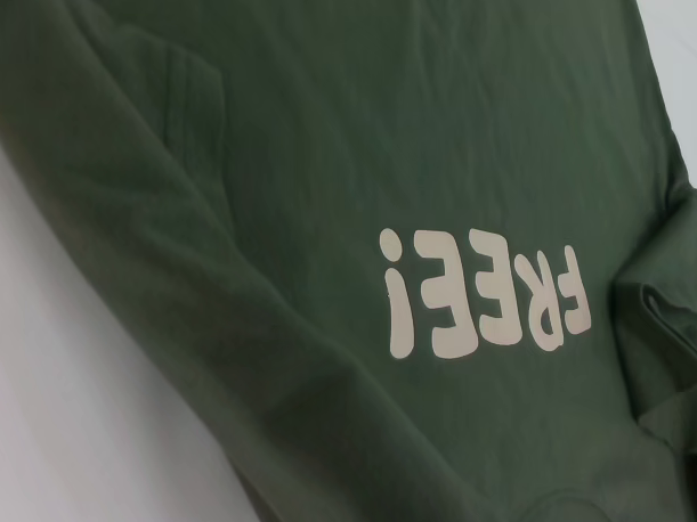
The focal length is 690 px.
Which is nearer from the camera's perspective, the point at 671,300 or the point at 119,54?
the point at 119,54

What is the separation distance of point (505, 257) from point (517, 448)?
8.9cm

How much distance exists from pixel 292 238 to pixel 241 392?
0.061 meters

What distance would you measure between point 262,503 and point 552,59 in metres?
0.323

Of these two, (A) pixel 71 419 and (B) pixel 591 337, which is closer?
(A) pixel 71 419

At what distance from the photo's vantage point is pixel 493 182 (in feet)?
1.112

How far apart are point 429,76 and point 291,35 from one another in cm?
8.5

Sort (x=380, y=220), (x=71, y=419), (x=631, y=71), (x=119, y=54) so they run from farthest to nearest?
(x=631, y=71) → (x=380, y=220) → (x=119, y=54) → (x=71, y=419)

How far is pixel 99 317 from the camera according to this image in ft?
0.588

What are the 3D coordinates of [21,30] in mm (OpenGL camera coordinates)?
(-78, 55, -168)

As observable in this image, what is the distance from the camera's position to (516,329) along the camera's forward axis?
1.067 ft

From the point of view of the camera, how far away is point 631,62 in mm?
518

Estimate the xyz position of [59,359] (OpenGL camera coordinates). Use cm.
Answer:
(-7.0, -2.4, -17.0)

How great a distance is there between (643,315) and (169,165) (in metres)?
0.307

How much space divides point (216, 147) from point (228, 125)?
10 mm

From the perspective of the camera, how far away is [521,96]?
1.246 ft

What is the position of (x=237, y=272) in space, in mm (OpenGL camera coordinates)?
(-30, -3, -190)

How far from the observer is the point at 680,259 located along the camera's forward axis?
46.5 cm

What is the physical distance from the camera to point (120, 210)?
177 millimetres

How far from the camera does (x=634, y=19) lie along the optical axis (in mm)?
538

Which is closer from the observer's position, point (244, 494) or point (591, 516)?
point (244, 494)

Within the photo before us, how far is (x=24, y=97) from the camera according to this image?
0.556 ft

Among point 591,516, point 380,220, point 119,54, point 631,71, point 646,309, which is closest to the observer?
point 119,54
